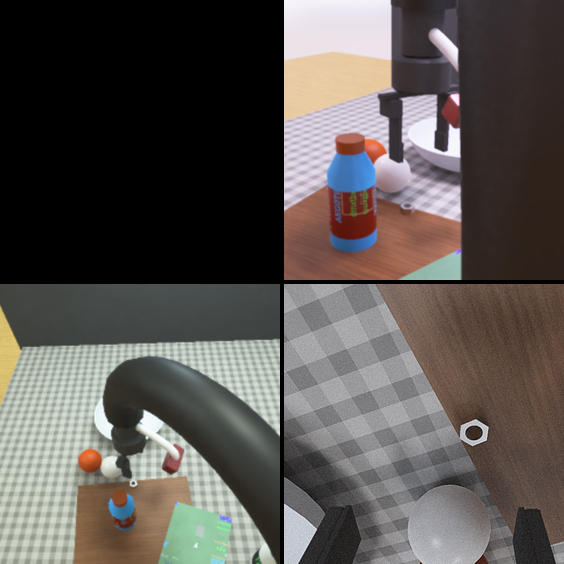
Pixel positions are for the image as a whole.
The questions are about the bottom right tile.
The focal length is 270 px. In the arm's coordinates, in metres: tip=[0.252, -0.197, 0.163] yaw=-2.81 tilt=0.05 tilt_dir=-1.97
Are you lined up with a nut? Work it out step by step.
Nut: at (473, 436)
Spot straight below the gripper: (443, 428)
Offset right in the image ≈ 0.019 m
Offset up in the image ≈ -0.003 m
Image right, in the arm's axes = (cos(yaw), sin(yaw)) = (cos(-2.81), sin(-2.81)) = (-0.946, -0.326)
Image up, in the arm's axes = (-sin(yaw), cos(yaw)) = (0.326, -0.946)
Move = offset right × image right + offset up × image up = 0.019 × (-0.946, -0.326) + (-0.003) × (0.326, -0.946) = (-0.019, -0.003) m
New position = tip + move = (0.252, -0.197) + (-0.019, -0.003) = (0.233, -0.200) m
Length of the move = √((-0.019)² + (-0.003)²) = 0.019 m
Lined up (within 0.02 m)? 0.019 < 0.02, so yes
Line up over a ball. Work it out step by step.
Ball: at (449, 526)
Spot straight below the gripper: (443, 428)
Offset right in the image ≈ 0.004 m
Offset up in the image ≈ -0.037 m
Image right, in the arm's axes = (cos(yaw), sin(yaw)) = (cos(-2.81), sin(-2.81)) = (-0.946, -0.326)
Image up, in the arm's axes = (-sin(yaw), cos(yaw)) = (0.326, -0.946)
Move = offset right × image right + offset up × image up = 0.004 × (-0.946, -0.326) + (-0.037) × (0.326, -0.946) = (-0.016, 0.034) m
New position = tip + move = (0.252, -0.197) + (-0.016, 0.034) = (0.236, -0.163) m
Length of the move = √((-0.016)² + 0.034²) = 0.038 m
Lined up to begin with (within 0.02 m)? 0.038 ≥ 0.02, so no
